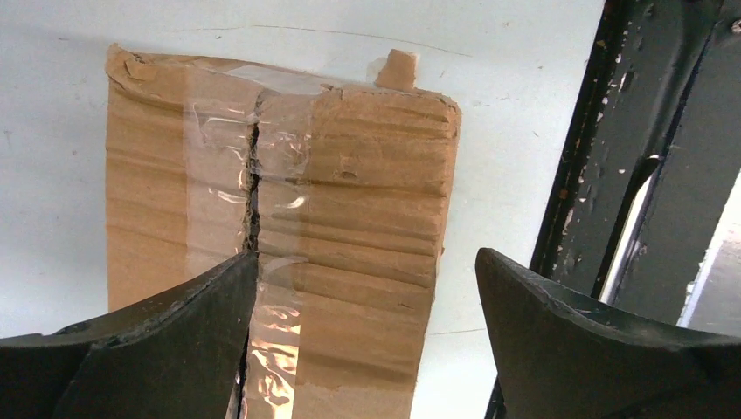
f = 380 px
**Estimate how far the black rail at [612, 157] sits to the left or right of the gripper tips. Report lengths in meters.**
0.205 m right

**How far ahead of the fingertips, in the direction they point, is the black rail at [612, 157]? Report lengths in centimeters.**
15.3 cm

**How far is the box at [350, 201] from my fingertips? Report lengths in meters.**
0.023 m

